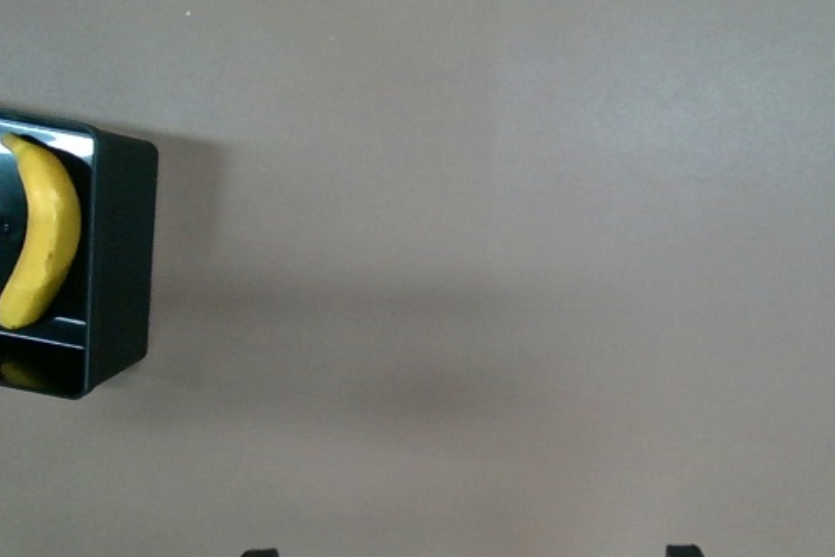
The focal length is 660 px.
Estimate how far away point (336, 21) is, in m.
0.589
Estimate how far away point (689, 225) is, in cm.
60.2
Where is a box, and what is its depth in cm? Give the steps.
Location: (91, 335)
Edges: (64, 120), (64, 395)
Span in pixels = 395 − 120 = 275 px
Actual span ≈ 25.3 cm
Distance from the camera = focal length × actual span ÷ span in pixels = 660 × 25.3 ÷ 275 = 60.7 cm
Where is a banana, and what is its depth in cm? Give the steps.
Location: (53, 211)
Edges: (37, 320), (41, 146)
Span in pixels = √((41 − 37)² + (320 − 146)²) = 174 px
Actual span ≈ 16.4 cm
Distance from the camera = focal length × actual span ÷ span in pixels = 660 × 16.4 ÷ 174 = 62.2 cm
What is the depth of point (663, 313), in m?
0.619
